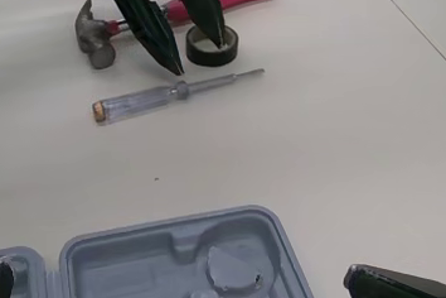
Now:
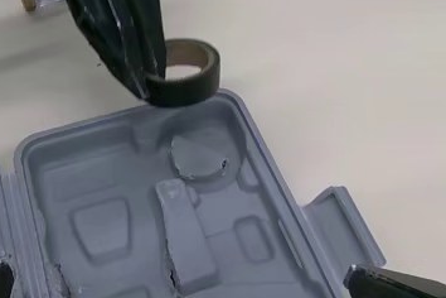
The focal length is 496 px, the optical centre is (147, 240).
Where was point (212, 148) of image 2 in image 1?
[247, 262]
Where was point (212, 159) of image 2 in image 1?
[246, 273]
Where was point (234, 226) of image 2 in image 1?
out of view
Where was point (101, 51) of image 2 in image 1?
moved
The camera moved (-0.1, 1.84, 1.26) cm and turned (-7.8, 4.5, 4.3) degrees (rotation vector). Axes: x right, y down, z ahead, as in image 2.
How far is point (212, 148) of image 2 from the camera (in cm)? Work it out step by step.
Same point in image 1: (247, 262)
Lens distortion: small
Corrected for the turn = (247, 262) rotated by (7.8, -4.5, -4.3) degrees = (206, 188)
Shift in y = 188 − 148 = 40 px
Pixels from centre = 188 − 240 = -52 px
Depth = (focal length × move down − pixels from centre × move ahead) / shift = (496 × 1.84 − (-52) × 1.26) / 40 = (912.64 − (-65.52)) / 40 = 978.16 / 40 = 24.5 cm
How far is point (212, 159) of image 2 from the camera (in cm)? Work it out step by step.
Same point in image 1: (246, 273)
Lens distortion: small
Corrected for the turn = (246, 273) rotated by (7.8, -4.5, -4.3) degrees = (206, 199)
Shift in y = 199 − 159 = 40 px
Pixels from centre = 199 − 240 = -41 px
Depth = (focal length × move down − pixels from centre × move ahead) / shift = (496 × 1.84 − (-41) × 1.26) / 40 = (912.64 − (-51.66)) / 40 = 964.3 / 40 = 24.1 cm
